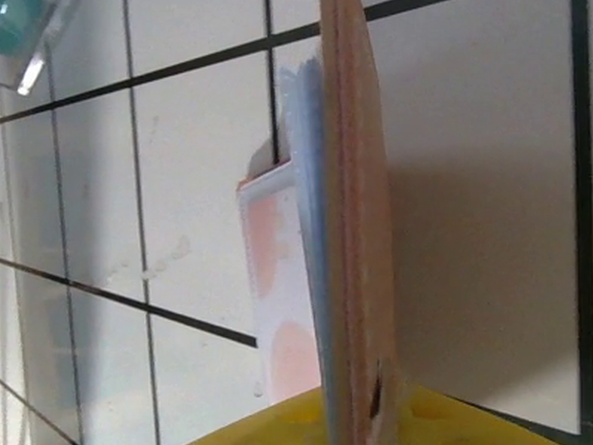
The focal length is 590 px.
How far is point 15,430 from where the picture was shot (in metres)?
0.471

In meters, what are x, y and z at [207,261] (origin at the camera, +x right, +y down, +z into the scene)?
(-0.033, 0.015, 0.228)

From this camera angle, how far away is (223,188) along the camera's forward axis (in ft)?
0.701

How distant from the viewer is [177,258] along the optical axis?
0.245 meters

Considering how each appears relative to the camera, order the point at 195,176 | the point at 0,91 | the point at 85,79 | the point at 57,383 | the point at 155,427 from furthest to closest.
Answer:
the point at 0,91, the point at 57,383, the point at 85,79, the point at 155,427, the point at 195,176

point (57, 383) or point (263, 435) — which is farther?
point (57, 383)

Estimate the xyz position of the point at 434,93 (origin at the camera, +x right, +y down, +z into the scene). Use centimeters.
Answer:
(3.3, -3.1, 13.8)

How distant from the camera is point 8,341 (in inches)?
18.20

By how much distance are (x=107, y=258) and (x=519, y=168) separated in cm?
22.8

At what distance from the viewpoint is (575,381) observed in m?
0.119

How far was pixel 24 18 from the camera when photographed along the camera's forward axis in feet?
1.016

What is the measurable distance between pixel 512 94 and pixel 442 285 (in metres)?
0.049

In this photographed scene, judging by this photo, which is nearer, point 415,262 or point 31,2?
point 415,262

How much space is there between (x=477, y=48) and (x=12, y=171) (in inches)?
14.31

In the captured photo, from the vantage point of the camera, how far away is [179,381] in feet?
0.842

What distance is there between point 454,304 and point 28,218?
32.7 centimetres

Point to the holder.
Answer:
(354,210)

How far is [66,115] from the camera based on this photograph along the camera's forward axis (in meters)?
0.324
